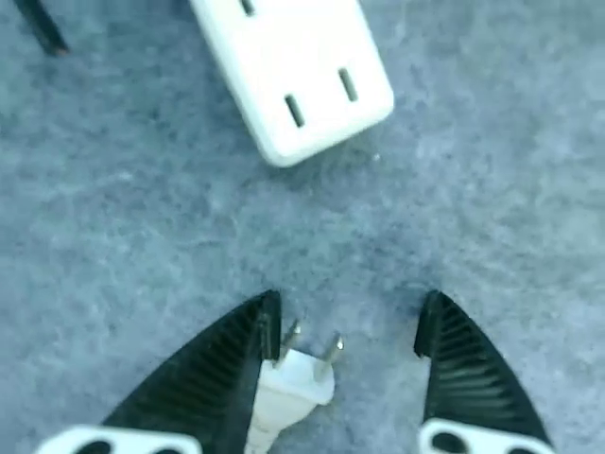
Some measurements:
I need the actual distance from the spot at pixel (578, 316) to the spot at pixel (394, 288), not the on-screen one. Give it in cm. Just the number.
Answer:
5.3
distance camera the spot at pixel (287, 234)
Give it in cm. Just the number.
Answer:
11.7
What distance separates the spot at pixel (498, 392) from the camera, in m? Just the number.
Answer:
0.087
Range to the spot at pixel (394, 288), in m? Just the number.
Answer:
0.121
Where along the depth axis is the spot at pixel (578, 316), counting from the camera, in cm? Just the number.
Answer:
12.2
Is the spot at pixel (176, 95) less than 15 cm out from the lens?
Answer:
yep
